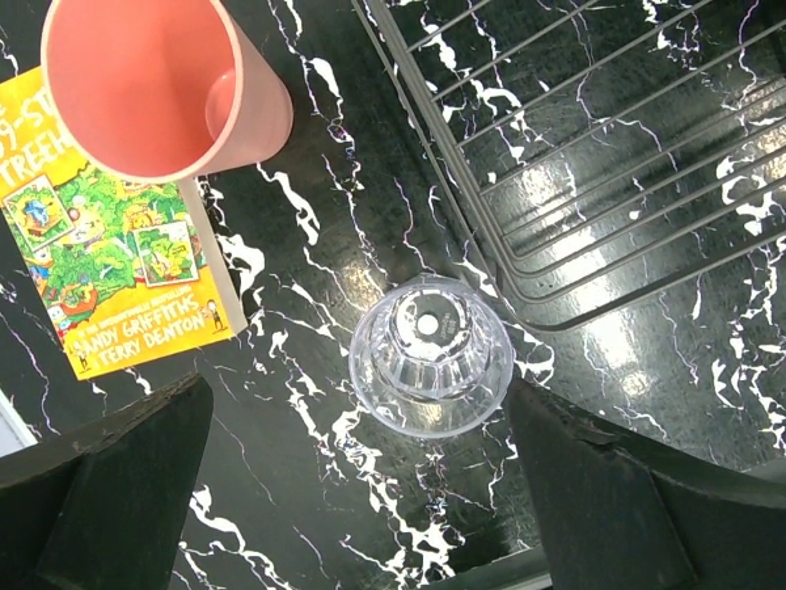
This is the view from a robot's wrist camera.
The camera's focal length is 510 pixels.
Coming at the orange-green booklet at (123, 258) from the side nearest the gripper: is that from the left or right in the image?
right
For a loop over y counting down from height-1 in top-left-origin pixel coordinates, which is reached first, the pink cup at (164, 95) or the orange-green booklet at (123, 258)?
the orange-green booklet
